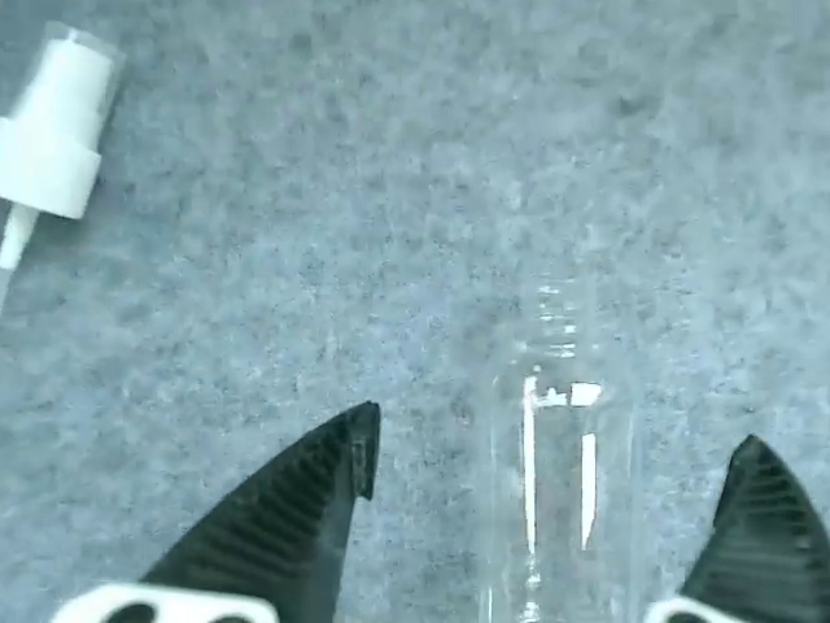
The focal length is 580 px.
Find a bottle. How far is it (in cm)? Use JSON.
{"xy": [560, 464], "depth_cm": 17.1}
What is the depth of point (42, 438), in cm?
16.2
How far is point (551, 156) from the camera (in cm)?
15.9
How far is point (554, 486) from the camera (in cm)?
17.2
